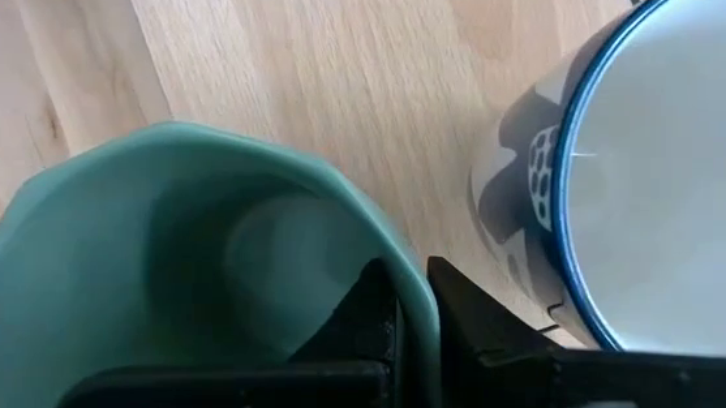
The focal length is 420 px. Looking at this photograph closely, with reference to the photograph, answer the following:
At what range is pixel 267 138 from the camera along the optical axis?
0.178 metres

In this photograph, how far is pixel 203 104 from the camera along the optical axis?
17.8cm

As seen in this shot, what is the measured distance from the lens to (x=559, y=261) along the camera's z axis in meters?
0.076

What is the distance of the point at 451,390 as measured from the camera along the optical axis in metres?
0.078

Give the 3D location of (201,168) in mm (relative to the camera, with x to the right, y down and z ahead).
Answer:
(-37, -8, 97)

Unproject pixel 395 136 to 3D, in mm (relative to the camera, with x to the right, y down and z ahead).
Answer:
(14, -28, 177)

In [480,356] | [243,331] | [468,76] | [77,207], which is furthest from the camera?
[468,76]

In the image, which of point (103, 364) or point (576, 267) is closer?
point (576, 267)

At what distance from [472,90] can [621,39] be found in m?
0.106

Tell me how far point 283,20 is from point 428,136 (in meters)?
0.077

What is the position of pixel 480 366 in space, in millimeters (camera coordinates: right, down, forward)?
(17, 24, 62)

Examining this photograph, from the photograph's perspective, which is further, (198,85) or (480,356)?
(198,85)

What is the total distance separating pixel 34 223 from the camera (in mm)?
79

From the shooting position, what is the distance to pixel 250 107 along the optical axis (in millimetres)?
178

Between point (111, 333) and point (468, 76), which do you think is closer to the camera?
point (111, 333)

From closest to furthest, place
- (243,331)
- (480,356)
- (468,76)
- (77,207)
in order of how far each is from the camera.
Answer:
1. (480,356)
2. (77,207)
3. (243,331)
4. (468,76)

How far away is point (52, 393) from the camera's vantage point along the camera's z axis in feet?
0.281

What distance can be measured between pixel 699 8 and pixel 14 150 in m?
0.285

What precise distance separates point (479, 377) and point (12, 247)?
8.5 centimetres

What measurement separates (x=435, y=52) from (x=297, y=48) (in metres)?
0.057

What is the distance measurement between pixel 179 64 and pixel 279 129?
0.050 metres

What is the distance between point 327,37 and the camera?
176 millimetres

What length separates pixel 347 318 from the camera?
7.2cm
